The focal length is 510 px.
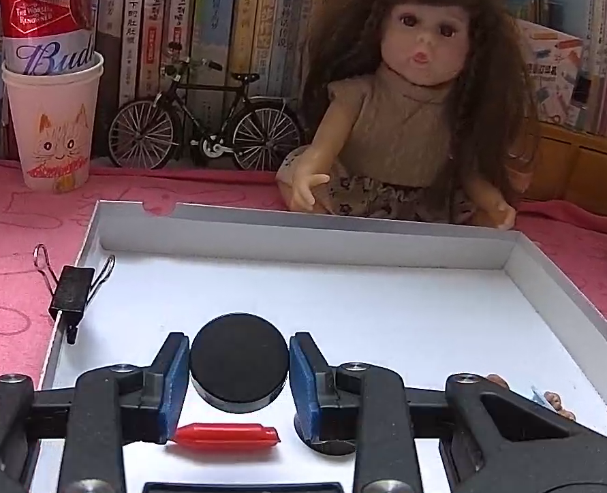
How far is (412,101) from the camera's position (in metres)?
0.364

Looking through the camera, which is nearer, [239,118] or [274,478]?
[274,478]

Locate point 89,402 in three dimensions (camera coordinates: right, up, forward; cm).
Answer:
(-3.8, -2.9, 8.4)

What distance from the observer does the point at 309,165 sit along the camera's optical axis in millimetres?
353

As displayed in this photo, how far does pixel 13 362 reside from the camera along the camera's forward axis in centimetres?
20.7

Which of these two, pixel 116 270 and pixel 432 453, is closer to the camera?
pixel 432 453

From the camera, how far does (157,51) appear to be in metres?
0.400

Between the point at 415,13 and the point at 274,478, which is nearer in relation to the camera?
the point at 274,478

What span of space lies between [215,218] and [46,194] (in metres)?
0.147

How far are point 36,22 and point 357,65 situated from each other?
0.234 metres

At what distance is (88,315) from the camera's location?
0.792ft

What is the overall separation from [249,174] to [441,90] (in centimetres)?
17.5

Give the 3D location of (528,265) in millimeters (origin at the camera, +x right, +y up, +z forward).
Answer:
(166, -15, 348)

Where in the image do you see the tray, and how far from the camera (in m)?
[553, 284], 0.323 m

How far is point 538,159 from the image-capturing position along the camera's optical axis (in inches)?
19.40

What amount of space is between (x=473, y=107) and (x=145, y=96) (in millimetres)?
272

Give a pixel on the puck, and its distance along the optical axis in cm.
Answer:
(240, 370), 15.1 cm

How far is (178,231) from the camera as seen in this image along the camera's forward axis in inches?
11.92

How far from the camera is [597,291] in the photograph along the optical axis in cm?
38.6
